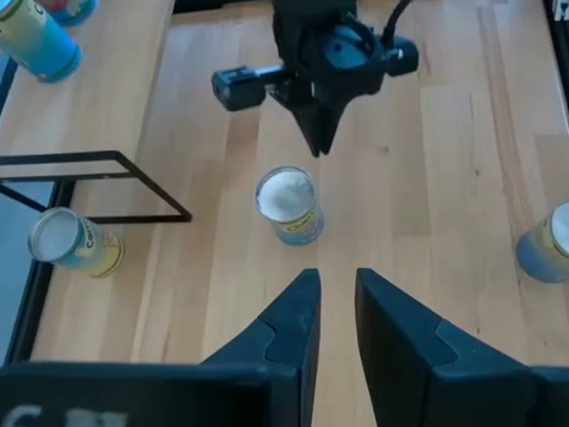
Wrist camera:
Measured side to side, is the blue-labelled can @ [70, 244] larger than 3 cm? yes
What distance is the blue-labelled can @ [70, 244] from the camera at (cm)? roughly 46.5 cm
